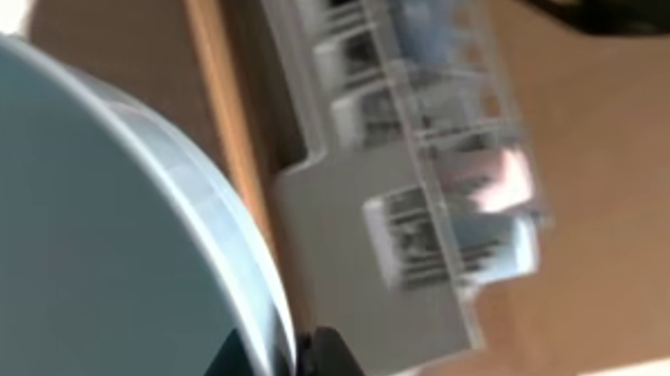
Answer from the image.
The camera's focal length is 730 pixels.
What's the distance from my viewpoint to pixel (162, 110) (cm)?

39.1 centimetres

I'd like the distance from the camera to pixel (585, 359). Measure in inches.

41.9 inches

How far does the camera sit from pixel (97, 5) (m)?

0.362 metres

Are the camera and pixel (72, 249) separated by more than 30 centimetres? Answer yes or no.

No

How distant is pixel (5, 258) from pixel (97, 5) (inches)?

10.4 inches

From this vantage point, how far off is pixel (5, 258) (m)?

0.130 metres

